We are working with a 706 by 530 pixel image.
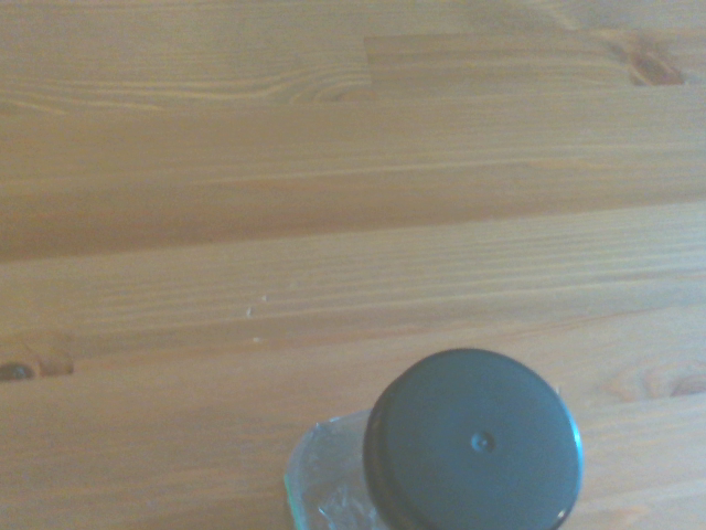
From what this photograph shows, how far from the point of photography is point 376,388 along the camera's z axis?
32.4 centimetres

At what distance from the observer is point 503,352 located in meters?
0.339

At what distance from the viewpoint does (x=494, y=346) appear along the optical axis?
340mm

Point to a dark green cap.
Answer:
(475,443)
